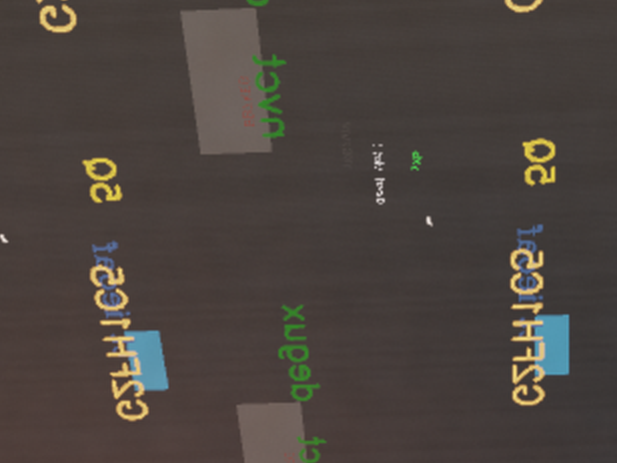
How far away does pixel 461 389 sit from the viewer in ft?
0.823

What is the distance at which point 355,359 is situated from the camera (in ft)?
0.820

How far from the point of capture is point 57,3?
8.86 inches

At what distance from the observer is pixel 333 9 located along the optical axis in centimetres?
22.1

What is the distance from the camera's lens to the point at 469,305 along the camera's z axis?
9.55 inches

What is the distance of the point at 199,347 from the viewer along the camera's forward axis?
0.252 m
